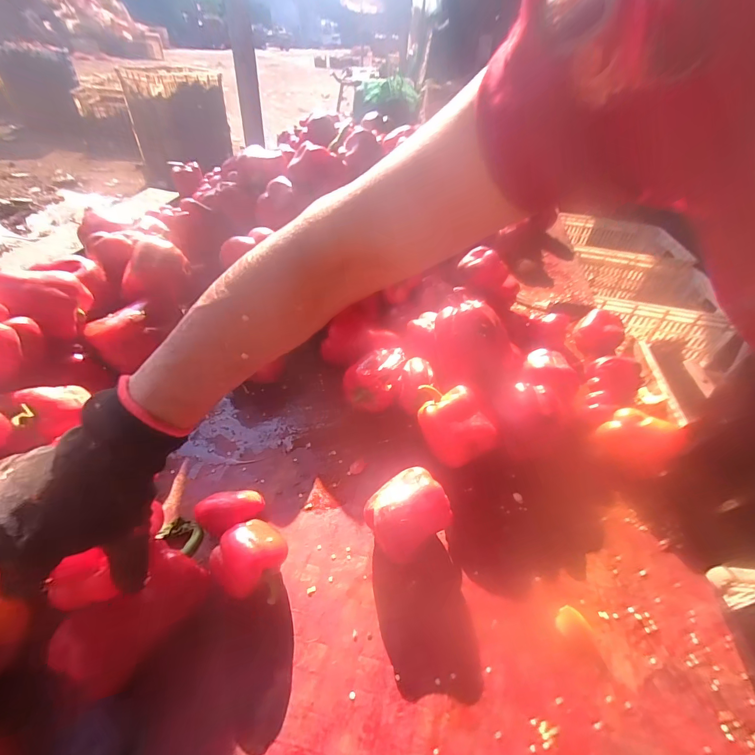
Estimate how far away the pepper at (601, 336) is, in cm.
71.7
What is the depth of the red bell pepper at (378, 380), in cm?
55.0
